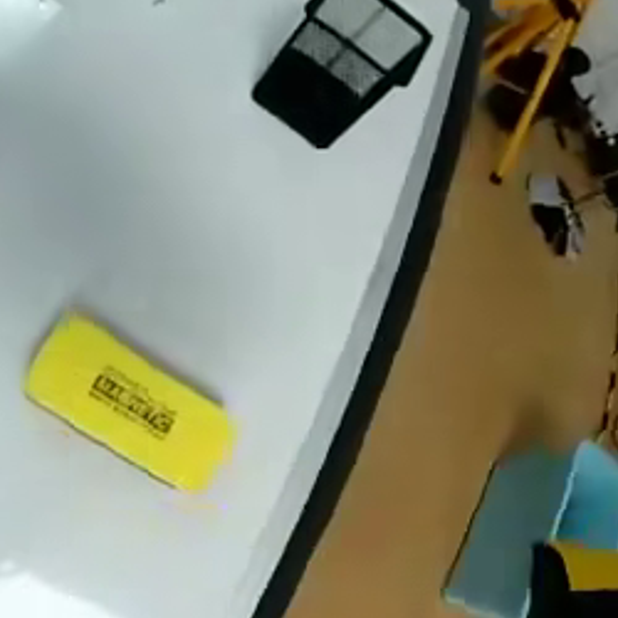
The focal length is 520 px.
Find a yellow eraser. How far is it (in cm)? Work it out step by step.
Pixel: (87, 379)
Edges: (43, 348), (222, 464)
Size in pixels = √((222 − 43)² + (464 − 348)²) = 213 px
Real size ≈ 11.0 cm
Depth = focal length × real size ÷ size in pixels = 520 × 11.0 ÷ 213 = 26.9 cm
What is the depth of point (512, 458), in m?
1.318
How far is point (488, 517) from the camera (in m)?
1.275
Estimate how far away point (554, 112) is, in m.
1.604
